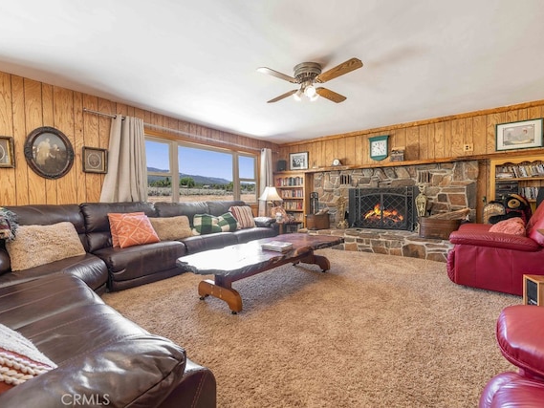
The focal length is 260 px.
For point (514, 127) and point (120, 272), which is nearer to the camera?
point (120, 272)

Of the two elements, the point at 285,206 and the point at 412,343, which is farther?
the point at 285,206

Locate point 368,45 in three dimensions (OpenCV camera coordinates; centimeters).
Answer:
(81, -133, 215)

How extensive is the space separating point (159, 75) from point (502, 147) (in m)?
4.70

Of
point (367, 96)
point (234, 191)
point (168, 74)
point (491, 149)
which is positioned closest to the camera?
point (168, 74)

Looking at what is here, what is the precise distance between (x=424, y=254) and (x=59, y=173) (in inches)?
191

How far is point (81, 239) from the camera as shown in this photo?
2742mm

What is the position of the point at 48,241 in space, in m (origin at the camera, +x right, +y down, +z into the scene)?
(-2.00, 0.33, 2.26)

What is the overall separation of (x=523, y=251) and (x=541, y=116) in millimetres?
2533

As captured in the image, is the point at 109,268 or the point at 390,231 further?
the point at 390,231

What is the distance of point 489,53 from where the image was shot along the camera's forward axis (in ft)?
7.52

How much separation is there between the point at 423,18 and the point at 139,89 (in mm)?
2897

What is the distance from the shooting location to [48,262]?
215 centimetres

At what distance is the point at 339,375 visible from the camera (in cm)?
134

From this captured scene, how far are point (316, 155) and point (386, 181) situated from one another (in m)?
1.61

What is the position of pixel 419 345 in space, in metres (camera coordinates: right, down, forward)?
(0.92, 0.88, 1.60)

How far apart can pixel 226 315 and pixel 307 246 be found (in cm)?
104

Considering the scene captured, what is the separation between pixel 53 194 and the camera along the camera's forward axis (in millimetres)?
2958

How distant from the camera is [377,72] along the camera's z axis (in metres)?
2.61

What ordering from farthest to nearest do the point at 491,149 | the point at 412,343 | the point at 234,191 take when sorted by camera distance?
the point at 234,191 > the point at 491,149 > the point at 412,343

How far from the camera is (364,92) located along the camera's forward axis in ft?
10.2

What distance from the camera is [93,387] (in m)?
0.49

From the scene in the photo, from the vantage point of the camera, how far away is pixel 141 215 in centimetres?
312
